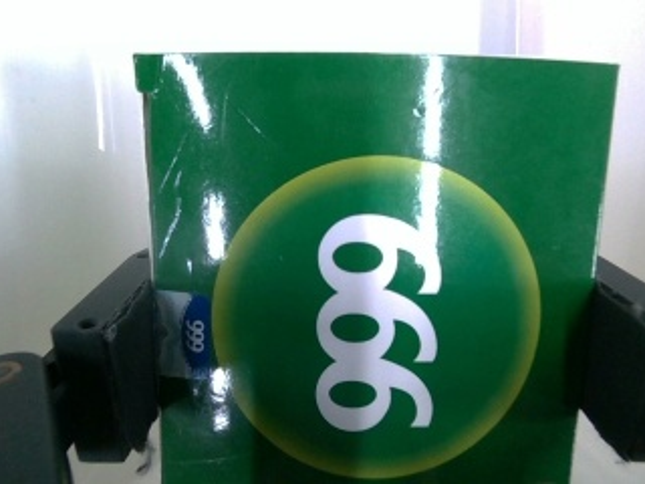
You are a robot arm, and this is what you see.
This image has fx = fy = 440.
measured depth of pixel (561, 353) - 0.08 meters
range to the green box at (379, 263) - 0.07 meters
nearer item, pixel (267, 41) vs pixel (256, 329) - pixel (256, 329)
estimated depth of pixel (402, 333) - 0.07 meters
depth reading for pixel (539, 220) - 0.07 meters
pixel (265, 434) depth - 0.07 meters
